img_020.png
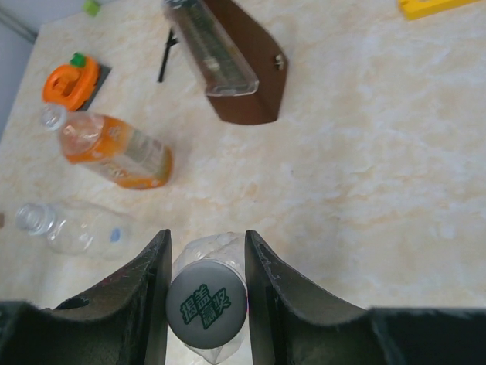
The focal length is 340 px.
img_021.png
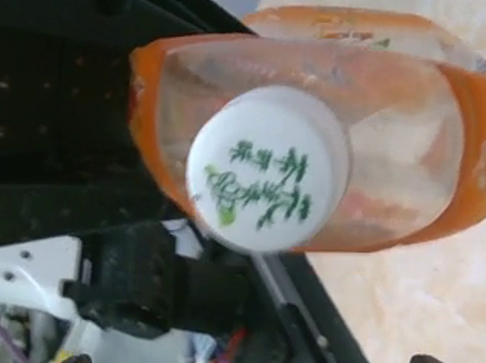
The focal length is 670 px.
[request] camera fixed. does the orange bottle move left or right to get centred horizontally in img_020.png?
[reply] right
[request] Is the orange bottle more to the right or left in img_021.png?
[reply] right
